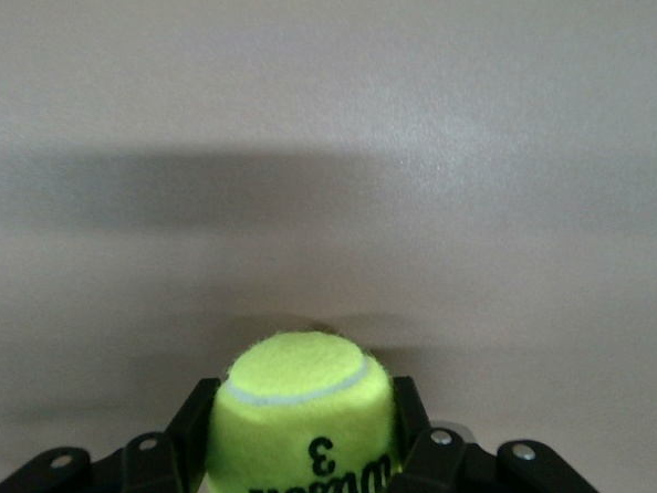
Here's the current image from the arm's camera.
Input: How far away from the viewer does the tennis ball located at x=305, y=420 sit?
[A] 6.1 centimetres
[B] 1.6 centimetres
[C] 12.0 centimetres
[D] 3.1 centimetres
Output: C
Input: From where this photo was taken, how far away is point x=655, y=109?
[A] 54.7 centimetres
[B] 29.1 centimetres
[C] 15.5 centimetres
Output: C
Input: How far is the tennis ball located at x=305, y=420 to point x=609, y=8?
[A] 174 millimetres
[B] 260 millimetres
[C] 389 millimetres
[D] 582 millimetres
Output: A
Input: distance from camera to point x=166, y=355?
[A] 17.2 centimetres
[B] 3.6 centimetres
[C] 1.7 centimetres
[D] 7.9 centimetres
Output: A
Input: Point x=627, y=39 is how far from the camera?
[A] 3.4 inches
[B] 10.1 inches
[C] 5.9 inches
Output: C
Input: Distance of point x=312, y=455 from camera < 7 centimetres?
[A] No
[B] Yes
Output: A
